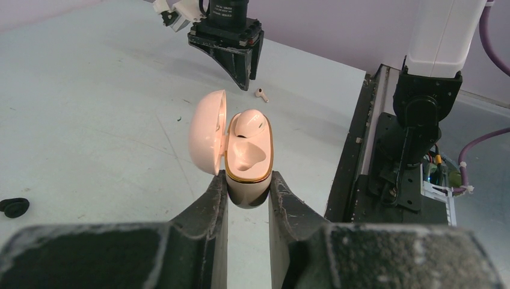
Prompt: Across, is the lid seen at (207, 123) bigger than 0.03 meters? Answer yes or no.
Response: No

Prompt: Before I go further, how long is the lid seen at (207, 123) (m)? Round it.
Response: 0.04 meters

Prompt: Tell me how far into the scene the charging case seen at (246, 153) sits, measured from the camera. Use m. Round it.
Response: 0.12 meters

